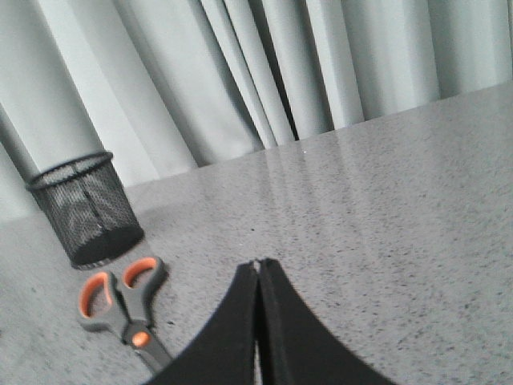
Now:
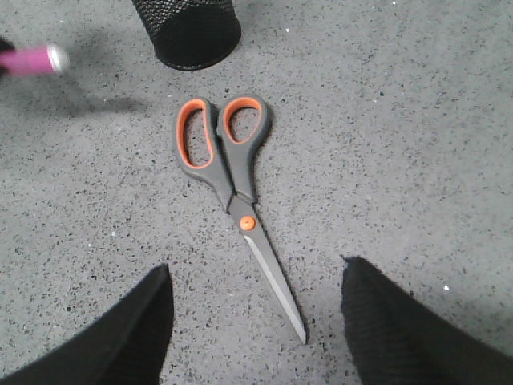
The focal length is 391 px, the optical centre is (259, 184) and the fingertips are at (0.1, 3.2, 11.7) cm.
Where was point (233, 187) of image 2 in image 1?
[129, 318]
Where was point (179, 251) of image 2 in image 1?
out of view
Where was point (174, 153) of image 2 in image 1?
[76, 320]
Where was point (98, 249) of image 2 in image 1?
out of view
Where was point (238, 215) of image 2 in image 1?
[132, 335]
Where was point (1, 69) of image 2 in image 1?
out of view
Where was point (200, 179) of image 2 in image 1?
[99, 327]
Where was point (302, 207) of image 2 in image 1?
[195, 314]
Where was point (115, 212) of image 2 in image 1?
out of view
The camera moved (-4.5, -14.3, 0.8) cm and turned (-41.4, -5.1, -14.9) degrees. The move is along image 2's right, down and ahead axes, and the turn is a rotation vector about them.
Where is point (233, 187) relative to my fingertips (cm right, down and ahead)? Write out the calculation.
In image 1: (129, 318)
Lens distortion: small
Corrected for the turn = (129, 318) rotated by (41.4, 5.1, 14.9) degrees = (170, -10)
Disparity in y = -10 - 187 = -197 px
Pixels from centre = -10 - 184 = -194 px
Depth = (focal length * move down - pixels from centre * move ahead) / disparity = (391 * (-14.3) - (-194) * 0.8) / (-197) = (-5591.3 - (-155.2)) / (-197) = -5436.1 / (-197) = 27.6 cm
Right of the camera = (x - centre x) * depth / focal length = (233 - 259) * 27.6 / 391 = -1.8 cm
Down from the camera = (y - centre y) * depth / focal length = (187 - 184) * 27.6 / 391 = 0.2 cm
From the fingertips = (right, down, depth) - fingertips = (-1.8, 0.2, 27.6) - (0.1, 3.2, 11.7) = (-1.9, -3.0, 15.9) cm
Between the fingers? no
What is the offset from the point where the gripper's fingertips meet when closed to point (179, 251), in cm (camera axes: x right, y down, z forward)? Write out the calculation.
In image 1: out of view, so can't triangulate
Depth by eye ≈ 26.7 cm
Right of the camera = (x - centre x) * depth / focal length = (179 - 259) * 26.7 / 391 = -5.5 cm
Down from the camera = (y - centre y) * depth / focal length = (251 - 184) * 26.7 / 391 = 4.6 cm
From the fingertips = (right, down, depth) - fingertips = (-5.5, 4.6, 26.7) - (0.1, 3.2, 11.7) = (-5.6, 1.4, 15.0) cm
Between the fingers? no
